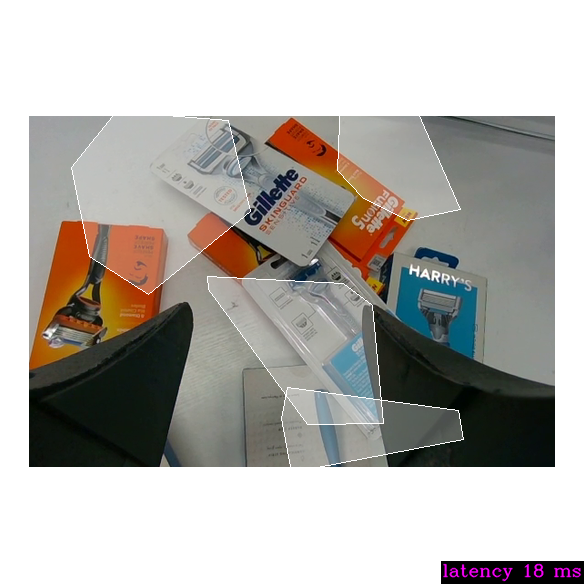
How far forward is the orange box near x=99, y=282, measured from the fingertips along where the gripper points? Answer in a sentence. That'd be 12.3 cm.
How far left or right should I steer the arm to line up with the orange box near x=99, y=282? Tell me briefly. Probably 18.1 cm to the left.
